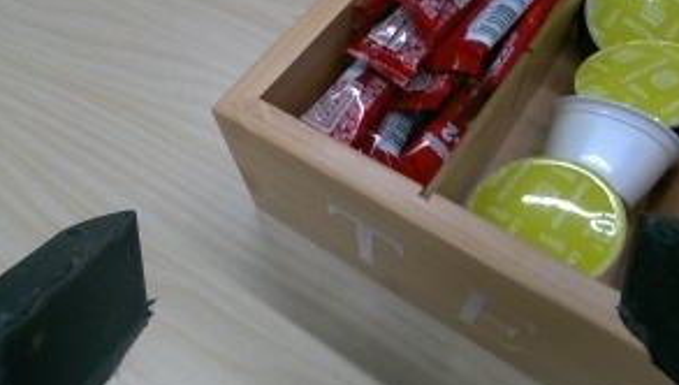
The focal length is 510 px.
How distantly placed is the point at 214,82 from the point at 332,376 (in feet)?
0.560

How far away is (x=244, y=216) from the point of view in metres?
0.238

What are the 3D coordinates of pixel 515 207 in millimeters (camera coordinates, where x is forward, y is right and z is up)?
(186, 65, -6)

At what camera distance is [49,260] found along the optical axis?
6.7 centimetres

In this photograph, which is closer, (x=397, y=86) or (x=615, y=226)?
(x=615, y=226)

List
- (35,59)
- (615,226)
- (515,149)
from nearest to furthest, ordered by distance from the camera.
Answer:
(615,226) < (515,149) < (35,59)

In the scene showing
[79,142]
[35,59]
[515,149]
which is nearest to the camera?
[515,149]

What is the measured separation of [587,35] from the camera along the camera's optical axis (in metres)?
0.230

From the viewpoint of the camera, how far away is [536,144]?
0.239 metres

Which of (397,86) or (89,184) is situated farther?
(89,184)

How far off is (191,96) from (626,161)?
0.698 ft

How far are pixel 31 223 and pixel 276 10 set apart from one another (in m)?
0.180

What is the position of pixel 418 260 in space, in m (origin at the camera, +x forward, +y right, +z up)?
(0.171, 0.027, -0.023)

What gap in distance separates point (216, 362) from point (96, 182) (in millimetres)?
115

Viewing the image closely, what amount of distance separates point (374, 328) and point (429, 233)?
7.5 cm

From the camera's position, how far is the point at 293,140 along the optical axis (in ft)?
0.547

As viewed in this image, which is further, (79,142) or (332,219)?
(79,142)

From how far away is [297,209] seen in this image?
20.6cm

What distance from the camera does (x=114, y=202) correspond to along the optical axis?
24.7cm

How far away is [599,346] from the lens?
0.456 feet

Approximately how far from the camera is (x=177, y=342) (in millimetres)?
211

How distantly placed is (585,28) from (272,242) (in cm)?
17.3

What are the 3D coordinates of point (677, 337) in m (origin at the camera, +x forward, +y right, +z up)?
(0.077, 0.052, -0.022)
